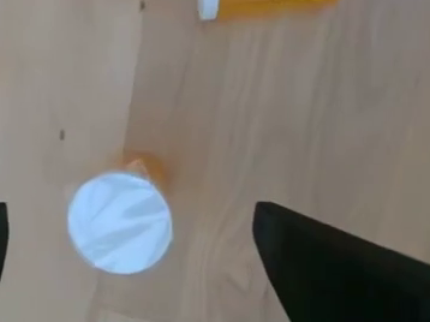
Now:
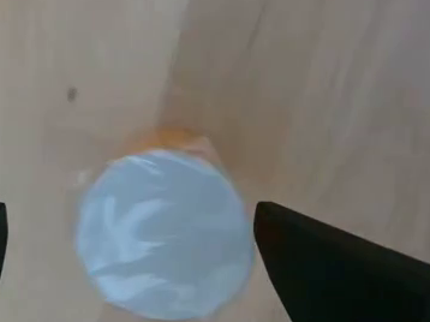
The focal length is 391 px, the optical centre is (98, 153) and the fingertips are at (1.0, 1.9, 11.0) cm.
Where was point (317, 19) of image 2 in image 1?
[221, 73]
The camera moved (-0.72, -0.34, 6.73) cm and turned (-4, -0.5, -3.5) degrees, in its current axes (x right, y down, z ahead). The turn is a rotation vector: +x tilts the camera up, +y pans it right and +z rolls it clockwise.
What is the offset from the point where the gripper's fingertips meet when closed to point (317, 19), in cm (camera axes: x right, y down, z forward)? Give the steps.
In image 1: (221, 73)
Lens distortion: small
With the camera's turn undone = (221, 73) rotated by (4, 0.5, 3.5) degrees = (232, 52)
Shift in x = 232 - 317 = -85 px
Pixels from centre = 232 - 98 = 134 px
Depth = (focal length * move right - pixels from centre * move ahead) / shift = (391 * (-0.72) - 134 * 6.73) / (-85) = (-281.52 - 901.82) / (-85) = -1183.34 / (-85) = 13.9 cm
Right of the camera = (x - centre x) * depth / focal length = (317 - 98) * 13.9 / 391 = 7.8 cm
Down from the camera = (y - centre y) * depth / focal length = (19 - 153) * 13.9 / 391 = -4.8 cm
From the fingertips = (right, down, depth) - fingertips = (7.8, -4.8, 13.9) - (1.0, 1.9, 11.0) = (6.8, -6.7, 2.9) cm
Between the fingers? no
